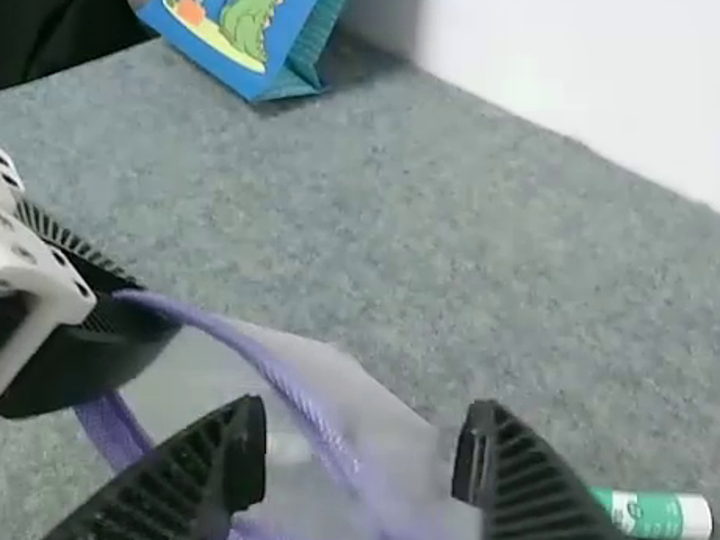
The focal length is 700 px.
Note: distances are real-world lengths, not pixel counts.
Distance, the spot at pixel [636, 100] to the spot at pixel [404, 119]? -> 16.9 cm
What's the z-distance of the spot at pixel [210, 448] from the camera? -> 11.0 cm
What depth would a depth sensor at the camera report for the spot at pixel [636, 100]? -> 51.9 cm
